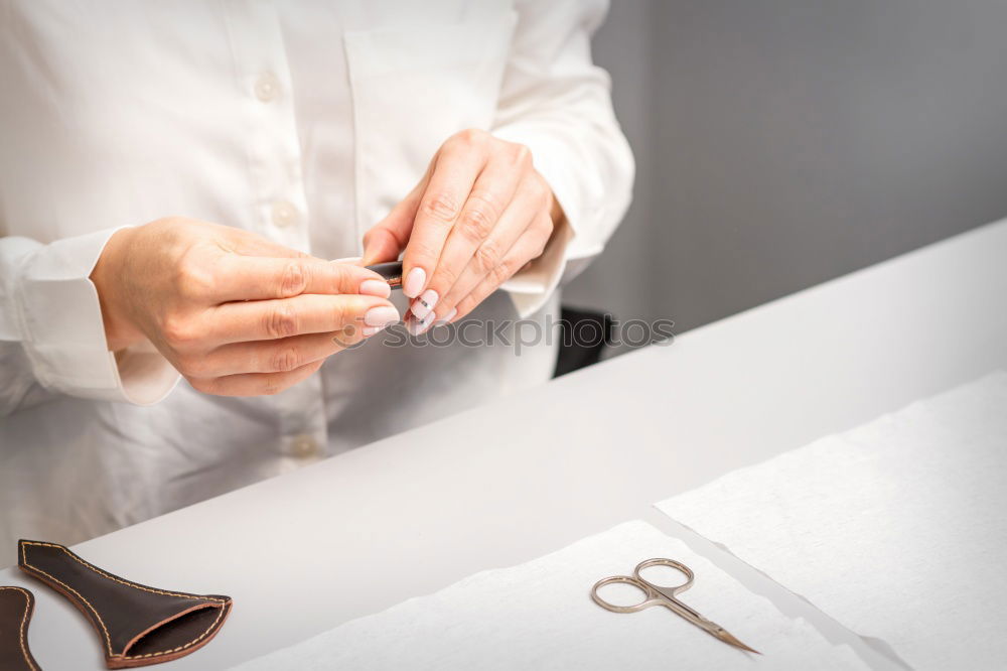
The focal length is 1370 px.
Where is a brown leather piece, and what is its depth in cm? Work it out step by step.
Pixel: (127, 609)
Endpoints: (18, 560), (205, 643)
Apparent size = sqrt((205 - 18)^2 + (643 - 560)^2) = 205 px
Actual size ≈ 9.5 cm
Depth = focal length * actual size / apparent size = 1370 * 9.5 / 205 = 63.5 cm
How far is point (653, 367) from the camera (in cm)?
82.9
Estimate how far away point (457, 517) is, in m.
0.70
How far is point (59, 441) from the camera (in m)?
0.88
